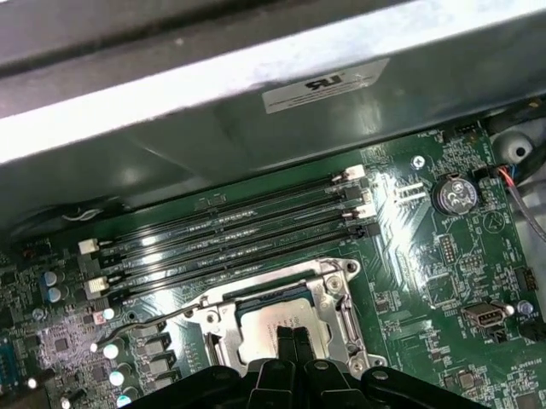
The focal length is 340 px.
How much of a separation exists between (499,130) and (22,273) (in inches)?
10.88

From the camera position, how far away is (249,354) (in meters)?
0.18

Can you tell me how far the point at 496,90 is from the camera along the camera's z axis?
0.15 meters

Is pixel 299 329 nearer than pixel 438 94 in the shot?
No

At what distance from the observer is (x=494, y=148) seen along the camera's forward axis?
0.673ft

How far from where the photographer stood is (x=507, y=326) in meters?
0.19

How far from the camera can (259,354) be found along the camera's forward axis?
0.592 feet

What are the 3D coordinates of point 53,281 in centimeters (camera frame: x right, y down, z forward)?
(-11.9, 4.0, 18.1)

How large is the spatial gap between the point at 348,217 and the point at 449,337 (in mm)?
89

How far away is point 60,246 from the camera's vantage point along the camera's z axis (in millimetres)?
190

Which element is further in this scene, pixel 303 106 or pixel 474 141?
pixel 474 141

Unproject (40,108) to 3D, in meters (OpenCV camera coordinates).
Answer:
(-0.029, -0.012, 0.041)

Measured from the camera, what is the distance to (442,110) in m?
0.16

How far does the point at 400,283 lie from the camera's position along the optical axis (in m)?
0.19

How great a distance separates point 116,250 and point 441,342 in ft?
0.62

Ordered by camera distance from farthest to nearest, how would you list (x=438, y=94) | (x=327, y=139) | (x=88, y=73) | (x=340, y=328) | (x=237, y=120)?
(x=340, y=328) → (x=327, y=139) → (x=438, y=94) → (x=237, y=120) → (x=88, y=73)

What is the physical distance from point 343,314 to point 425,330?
4.9 centimetres

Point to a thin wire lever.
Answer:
[153, 320]
